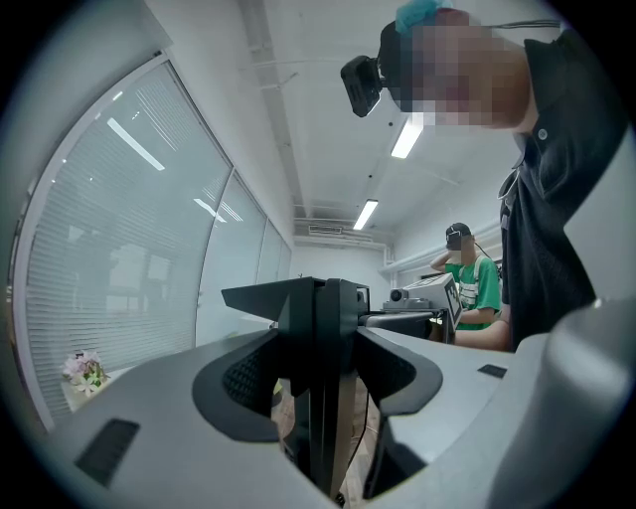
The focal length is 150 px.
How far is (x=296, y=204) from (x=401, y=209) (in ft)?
8.49

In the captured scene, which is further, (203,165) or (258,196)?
(258,196)

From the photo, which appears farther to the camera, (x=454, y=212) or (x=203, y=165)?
(x=454, y=212)

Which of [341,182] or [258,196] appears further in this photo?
[341,182]

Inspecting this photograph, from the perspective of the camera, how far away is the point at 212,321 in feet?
3.56

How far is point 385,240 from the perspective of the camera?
4158 mm

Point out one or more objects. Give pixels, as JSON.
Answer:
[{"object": "black collared shirt", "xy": [556, 198]}]

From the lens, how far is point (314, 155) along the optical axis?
227.0 cm

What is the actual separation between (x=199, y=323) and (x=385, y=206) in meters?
3.69

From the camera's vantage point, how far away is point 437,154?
5.320ft

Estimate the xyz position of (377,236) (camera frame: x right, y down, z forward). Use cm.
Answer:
(173.1, -57.6, 418.6)

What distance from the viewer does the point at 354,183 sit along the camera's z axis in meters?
2.80

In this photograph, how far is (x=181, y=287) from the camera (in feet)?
2.65

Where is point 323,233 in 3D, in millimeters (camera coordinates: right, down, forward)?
(155, -611, 3994)

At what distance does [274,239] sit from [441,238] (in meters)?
3.14

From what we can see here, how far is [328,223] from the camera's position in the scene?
4.08m

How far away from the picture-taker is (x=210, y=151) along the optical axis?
913mm

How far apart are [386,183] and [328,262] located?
248.9 centimetres
